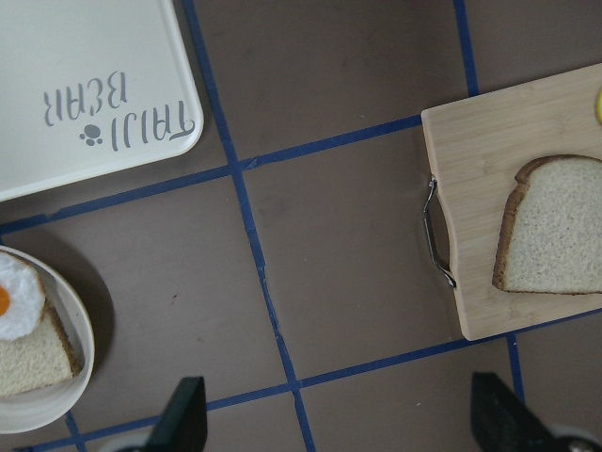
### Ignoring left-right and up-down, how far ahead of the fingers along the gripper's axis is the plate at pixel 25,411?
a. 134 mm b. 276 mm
b.

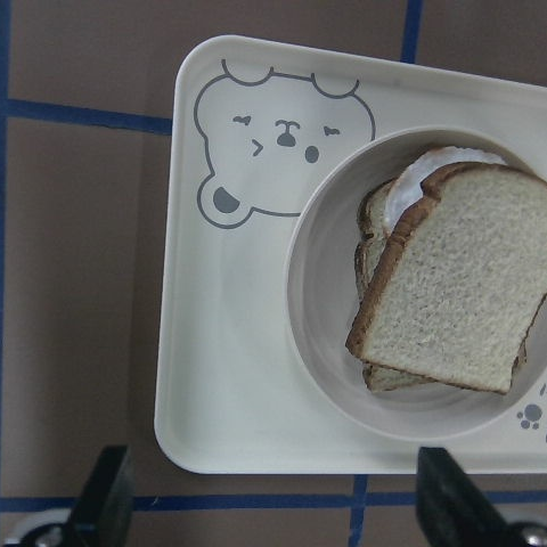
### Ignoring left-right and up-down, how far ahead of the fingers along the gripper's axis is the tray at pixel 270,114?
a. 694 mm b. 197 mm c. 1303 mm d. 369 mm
b.

